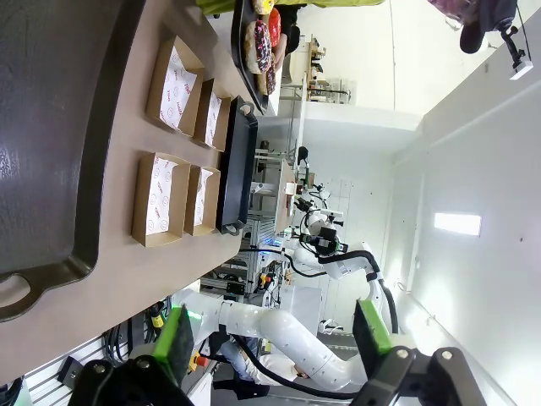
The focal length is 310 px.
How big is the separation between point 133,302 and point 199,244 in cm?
28.2

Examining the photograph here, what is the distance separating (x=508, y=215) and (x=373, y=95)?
3.242m

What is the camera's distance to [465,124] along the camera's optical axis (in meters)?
2.892

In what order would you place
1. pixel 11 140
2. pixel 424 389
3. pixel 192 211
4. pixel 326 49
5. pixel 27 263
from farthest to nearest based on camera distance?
pixel 326 49 > pixel 192 211 > pixel 27 263 > pixel 11 140 > pixel 424 389

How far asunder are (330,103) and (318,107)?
214 mm

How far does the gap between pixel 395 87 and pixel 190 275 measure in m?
4.841

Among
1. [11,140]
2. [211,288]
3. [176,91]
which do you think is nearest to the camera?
[11,140]

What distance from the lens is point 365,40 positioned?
14.667 feet

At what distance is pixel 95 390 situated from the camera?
7.1 cm

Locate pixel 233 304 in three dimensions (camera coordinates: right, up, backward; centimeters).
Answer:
(-12.2, -33.2, -99.9)

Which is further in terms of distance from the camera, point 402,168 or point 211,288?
point 402,168

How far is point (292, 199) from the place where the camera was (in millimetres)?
2858

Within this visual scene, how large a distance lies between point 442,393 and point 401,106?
5.128 metres

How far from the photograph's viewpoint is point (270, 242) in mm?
2831

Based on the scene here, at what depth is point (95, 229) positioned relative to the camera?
1.041 feet

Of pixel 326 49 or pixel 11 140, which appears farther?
pixel 326 49

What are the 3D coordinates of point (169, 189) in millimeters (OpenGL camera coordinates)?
(-186, 33, -546)

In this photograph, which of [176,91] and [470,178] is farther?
[470,178]

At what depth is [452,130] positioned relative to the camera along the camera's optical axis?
126.31 inches

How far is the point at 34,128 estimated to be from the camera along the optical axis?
0.227 meters

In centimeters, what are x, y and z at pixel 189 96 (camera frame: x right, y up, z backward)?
(-15.9, 22.1, -56.9)

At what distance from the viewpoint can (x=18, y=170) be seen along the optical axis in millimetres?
215

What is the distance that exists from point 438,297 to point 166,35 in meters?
3.533
